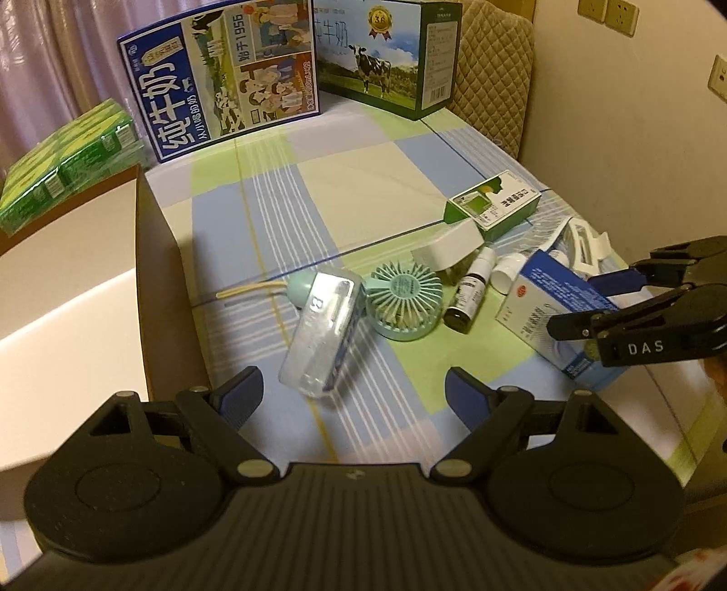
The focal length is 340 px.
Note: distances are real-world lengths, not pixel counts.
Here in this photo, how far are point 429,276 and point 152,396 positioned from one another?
220mm

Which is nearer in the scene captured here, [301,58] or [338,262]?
[338,262]

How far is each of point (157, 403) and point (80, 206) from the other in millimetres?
279

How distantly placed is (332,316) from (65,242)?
29.2cm

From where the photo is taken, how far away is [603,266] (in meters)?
0.316

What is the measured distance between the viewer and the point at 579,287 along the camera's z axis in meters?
0.220

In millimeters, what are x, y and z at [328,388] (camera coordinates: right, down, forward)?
(-17, 63, 211)

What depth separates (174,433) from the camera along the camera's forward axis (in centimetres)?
8.4

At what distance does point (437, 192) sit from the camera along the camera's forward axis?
38.8 cm

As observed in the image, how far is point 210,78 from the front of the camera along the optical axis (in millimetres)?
387

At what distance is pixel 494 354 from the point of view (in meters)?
0.263

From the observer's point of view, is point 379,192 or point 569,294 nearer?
point 569,294

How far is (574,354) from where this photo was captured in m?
0.224

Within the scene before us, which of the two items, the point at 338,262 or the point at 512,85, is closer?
the point at 338,262

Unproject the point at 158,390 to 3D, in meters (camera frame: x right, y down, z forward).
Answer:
(-0.093, 0.048, 0.135)

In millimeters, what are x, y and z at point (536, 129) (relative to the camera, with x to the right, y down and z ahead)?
(545, -479, 831)

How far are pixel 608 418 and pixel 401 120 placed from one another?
0.531m

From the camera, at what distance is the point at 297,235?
0.349m

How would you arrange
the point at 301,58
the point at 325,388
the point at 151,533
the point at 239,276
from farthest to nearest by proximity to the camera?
the point at 301,58
the point at 239,276
the point at 325,388
the point at 151,533

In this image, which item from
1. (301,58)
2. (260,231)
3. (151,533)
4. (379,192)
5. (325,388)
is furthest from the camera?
(301,58)

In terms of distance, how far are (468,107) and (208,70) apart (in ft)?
1.973

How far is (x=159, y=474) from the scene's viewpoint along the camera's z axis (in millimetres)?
52

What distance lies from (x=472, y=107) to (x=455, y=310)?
2.214ft
